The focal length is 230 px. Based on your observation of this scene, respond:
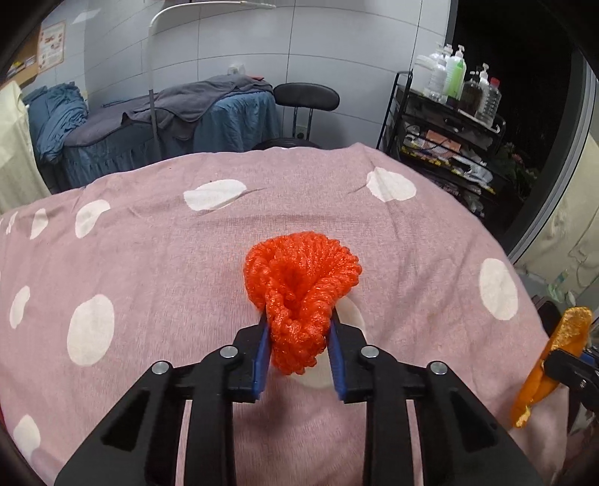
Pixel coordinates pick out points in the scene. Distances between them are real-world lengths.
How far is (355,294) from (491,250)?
18.6cm

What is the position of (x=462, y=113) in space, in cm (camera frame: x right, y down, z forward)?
(49.5, -42.3, 47.7)

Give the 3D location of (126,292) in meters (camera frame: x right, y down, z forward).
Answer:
(-0.151, 0.036, 0.156)

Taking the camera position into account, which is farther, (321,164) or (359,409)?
(321,164)

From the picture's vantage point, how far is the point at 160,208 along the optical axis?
0.710 ft

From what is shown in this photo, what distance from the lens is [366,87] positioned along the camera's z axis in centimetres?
88.1

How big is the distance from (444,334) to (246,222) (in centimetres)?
20.3

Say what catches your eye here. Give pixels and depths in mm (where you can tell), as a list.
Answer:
- red foam fruit net (299, 269)
- blue-draped bed (234, 125): 684 mm
- black stool (306, 97): 912 mm
- pink polka-dot blanket (149, 262): 174 mm
- black rack (449, 123): 506 mm

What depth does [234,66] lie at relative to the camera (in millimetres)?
937

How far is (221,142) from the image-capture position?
27.09 inches

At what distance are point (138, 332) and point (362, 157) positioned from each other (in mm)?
317

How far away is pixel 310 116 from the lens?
39.92 inches

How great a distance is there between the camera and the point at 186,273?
0.551 feet

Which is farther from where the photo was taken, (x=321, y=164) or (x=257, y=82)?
(x=257, y=82)

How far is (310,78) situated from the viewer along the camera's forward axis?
92.7 cm

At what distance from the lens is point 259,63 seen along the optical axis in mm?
914

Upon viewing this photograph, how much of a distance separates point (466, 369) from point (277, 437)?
0.542 ft
